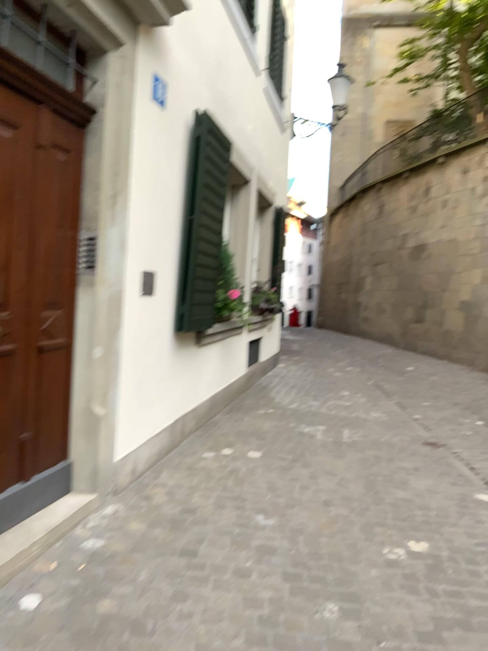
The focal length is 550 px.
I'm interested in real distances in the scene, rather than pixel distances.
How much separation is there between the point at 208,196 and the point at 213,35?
147 cm

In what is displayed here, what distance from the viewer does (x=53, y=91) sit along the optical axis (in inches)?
93.6

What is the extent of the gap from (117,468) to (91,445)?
275 mm

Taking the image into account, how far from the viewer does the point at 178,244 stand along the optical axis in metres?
3.60

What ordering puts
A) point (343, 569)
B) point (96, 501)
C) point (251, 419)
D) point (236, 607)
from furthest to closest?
point (251, 419) > point (96, 501) > point (343, 569) > point (236, 607)

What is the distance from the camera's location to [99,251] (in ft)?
9.28

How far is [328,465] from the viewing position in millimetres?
3805

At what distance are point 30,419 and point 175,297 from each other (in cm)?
142

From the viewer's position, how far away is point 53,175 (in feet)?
8.25

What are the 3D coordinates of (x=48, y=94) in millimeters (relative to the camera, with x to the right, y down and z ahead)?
(-839, -966, 2352)

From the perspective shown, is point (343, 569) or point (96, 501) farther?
point (96, 501)

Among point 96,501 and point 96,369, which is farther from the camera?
point 96,369

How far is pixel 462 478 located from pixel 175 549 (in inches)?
82.0

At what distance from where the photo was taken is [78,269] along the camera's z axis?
8.93 feet

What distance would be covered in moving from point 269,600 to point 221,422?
247 cm

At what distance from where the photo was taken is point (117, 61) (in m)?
2.80

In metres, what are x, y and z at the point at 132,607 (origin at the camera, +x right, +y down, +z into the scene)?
(-0.41, 1.08, 2.04)

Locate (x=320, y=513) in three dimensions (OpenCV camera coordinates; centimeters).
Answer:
(43, 109, 306)

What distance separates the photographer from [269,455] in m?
3.93

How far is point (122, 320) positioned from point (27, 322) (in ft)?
2.13

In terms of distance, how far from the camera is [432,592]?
238cm

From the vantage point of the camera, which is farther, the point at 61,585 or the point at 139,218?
the point at 139,218

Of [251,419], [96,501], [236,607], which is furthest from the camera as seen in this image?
[251,419]
